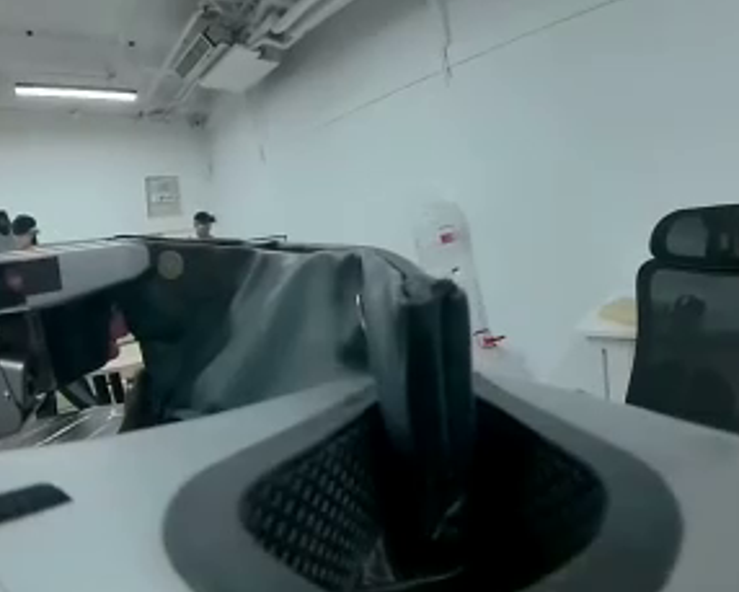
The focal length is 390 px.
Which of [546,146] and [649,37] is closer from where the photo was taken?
[649,37]

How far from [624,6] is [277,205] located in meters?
3.751

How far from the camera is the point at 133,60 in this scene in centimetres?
383.7

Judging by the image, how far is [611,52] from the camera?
141.7 cm

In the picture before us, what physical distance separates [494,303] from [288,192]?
2.582m

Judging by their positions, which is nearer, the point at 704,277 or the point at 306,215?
the point at 704,277

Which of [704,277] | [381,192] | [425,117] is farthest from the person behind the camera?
[381,192]

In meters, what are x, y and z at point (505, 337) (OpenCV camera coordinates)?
(0.761, 0.256, 2.182)

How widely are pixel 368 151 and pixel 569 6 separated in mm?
1829

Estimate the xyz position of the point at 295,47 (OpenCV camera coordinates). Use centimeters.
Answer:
(-82.3, -243.2, 340.9)

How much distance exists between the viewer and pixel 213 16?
237.5cm

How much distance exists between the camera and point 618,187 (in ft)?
5.301

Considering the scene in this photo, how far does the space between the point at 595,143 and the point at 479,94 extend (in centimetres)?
79.8

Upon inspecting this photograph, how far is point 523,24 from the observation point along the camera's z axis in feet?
5.614

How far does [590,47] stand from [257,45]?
2.791 metres

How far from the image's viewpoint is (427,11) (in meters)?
2.166

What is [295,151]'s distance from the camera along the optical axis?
375.0 centimetres

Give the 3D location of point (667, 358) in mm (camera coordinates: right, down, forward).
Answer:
(858, 230, 979)

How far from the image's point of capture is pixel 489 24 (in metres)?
1.868

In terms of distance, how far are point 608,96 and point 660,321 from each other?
1.194 meters

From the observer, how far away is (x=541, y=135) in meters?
1.849

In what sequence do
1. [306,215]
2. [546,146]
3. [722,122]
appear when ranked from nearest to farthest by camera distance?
[722,122] → [546,146] → [306,215]

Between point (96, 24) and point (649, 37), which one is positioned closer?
point (649, 37)
